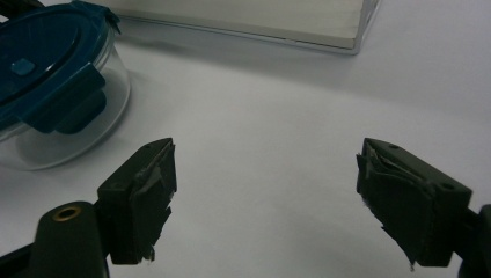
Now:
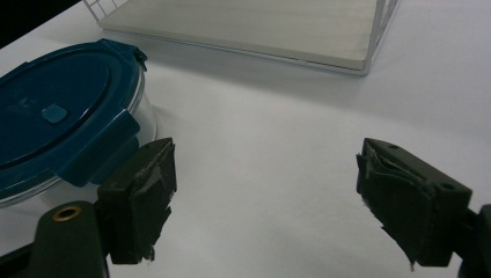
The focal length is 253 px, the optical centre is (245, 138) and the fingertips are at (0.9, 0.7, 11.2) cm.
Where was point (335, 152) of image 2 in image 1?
[324, 136]
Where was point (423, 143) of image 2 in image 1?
[416, 123]
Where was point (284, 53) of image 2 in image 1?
[271, 33]
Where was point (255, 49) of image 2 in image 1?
[241, 28]
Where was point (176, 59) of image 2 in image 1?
[157, 39]
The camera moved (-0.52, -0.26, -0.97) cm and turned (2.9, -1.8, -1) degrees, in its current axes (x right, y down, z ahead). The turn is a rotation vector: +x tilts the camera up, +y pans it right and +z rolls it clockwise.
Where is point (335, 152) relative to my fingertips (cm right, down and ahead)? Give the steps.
Match in image 1: (324, 136)
Lens distortion: small
With the camera's turn undone = (324, 136) rotated by (-2.9, 1.8, 1) degrees = (333, 150)
Disparity in x = 333 - 335 = -2 px, too small to triangulate
Depth: about 18.4 cm
Right of the camera = (x - centre x) * depth / focal length = (335 - 245) * 18.4 / 253 = 6.5 cm
Down from the camera = (y - centre y) * depth / focal length = (152 - 138) * 18.4 / 253 = 1.0 cm
Offset = (right, down, depth) - fingertips = (6.5, 1.0, 18.4) - (0.9, 0.7, 11.2) = (5.6, 0.3, 7.2) cm
If I closed now, would that point be between the fingertips? no
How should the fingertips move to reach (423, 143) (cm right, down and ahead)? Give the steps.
Match in image 1: (416, 123)
Lens distortion: small
With the camera's turn undone = (416, 123) rotated by (-2.9, 1.8, 1) degrees = (428, 139)
Disparity in x = 428 - 423 = 5 px, too small to triangulate
Depth: about 17.5 cm
Right of the camera: about 12.5 cm
Down from the camera: about 0.3 cm
Offset = (right, down, depth) - fingertips = (12.5, 0.3, 17.5) - (0.9, 0.7, 11.2) = (11.6, -0.4, 6.3) cm
If I closed now, would that point be between the fingertips? no
